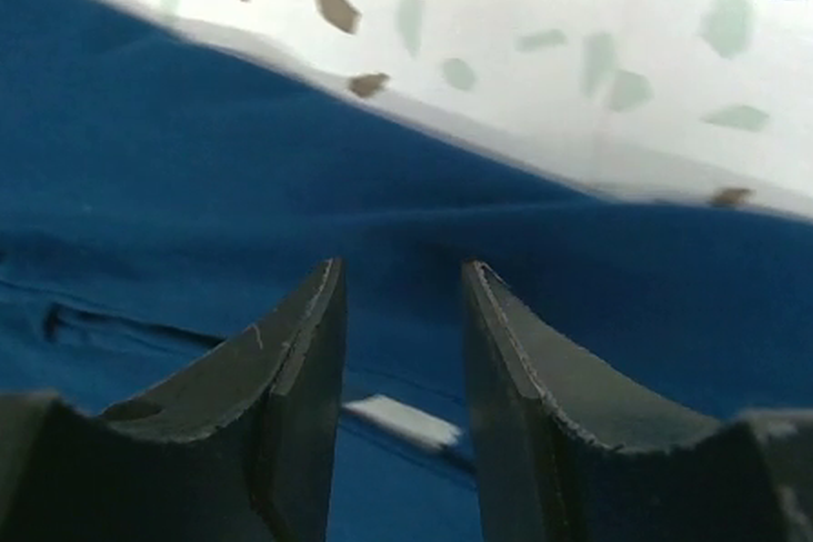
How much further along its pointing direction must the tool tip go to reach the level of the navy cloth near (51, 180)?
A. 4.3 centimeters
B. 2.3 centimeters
A
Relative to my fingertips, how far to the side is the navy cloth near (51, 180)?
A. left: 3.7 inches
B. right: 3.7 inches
A
